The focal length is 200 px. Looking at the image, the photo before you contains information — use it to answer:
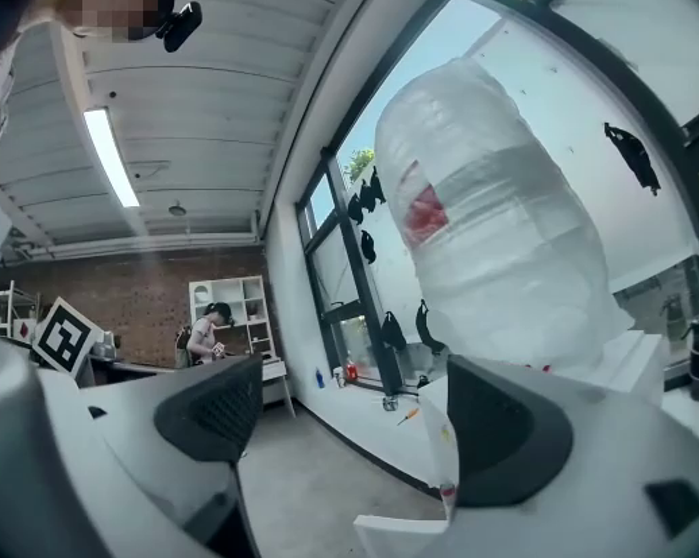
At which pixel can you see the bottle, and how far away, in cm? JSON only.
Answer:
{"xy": [495, 235], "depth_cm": 17.3}

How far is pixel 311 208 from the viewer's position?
8.164 feet

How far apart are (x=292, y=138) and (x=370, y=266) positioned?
1.456 metres

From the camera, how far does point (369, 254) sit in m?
1.494

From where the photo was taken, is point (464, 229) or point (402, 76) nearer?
point (464, 229)

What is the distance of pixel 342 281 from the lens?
1.835 meters

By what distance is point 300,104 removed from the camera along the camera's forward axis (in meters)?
1.336

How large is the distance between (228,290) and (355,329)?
1978 mm

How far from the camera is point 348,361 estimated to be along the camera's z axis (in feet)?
6.796

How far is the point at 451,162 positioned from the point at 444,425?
0.339 meters

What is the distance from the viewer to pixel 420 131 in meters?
0.225

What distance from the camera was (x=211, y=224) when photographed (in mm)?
2921

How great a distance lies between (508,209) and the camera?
166mm

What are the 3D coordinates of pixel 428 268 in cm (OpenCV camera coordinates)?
(10.5, -1.3, 26.1)

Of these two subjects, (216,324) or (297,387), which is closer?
(216,324)

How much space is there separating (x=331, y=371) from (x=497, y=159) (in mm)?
2365

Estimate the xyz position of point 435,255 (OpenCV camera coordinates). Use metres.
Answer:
(0.107, -0.029, 0.242)
